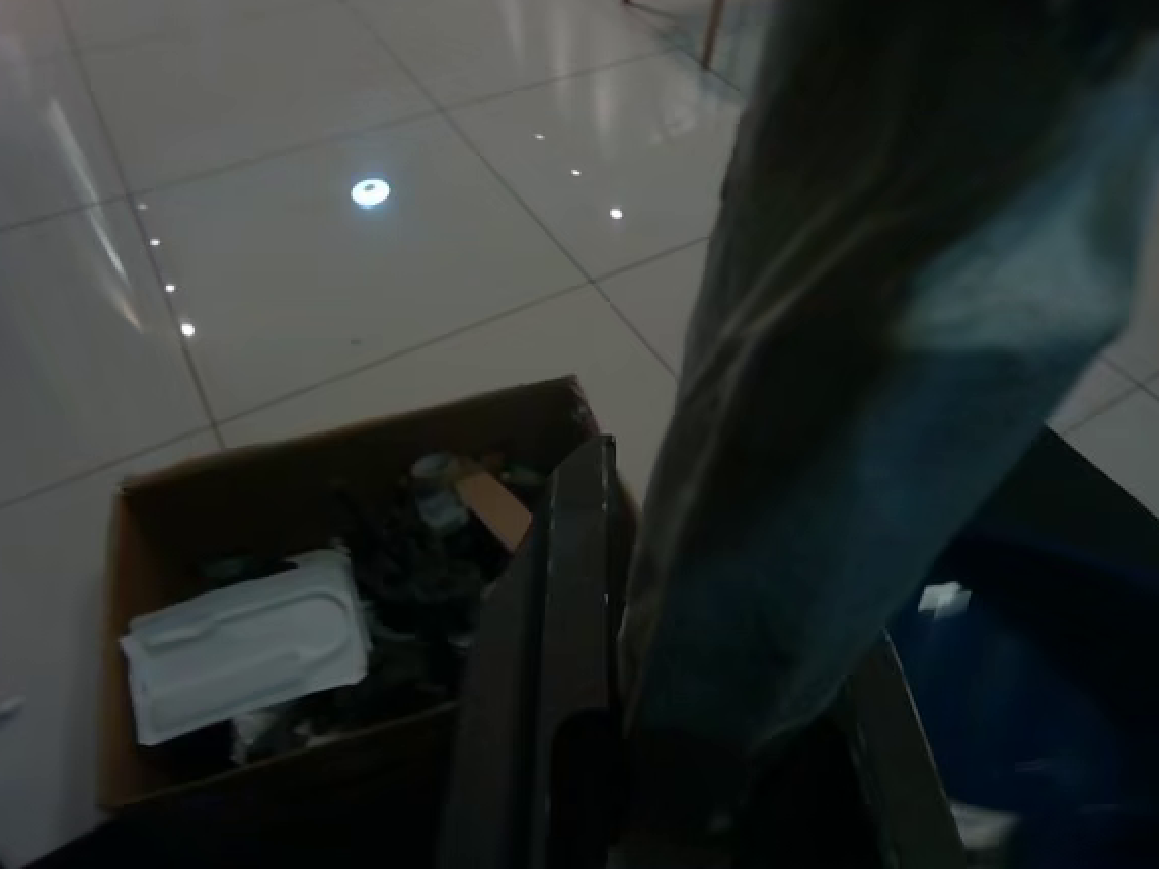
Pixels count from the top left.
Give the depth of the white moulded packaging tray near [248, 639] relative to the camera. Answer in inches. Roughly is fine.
roughly 27in

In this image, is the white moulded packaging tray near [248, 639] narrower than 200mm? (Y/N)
Y

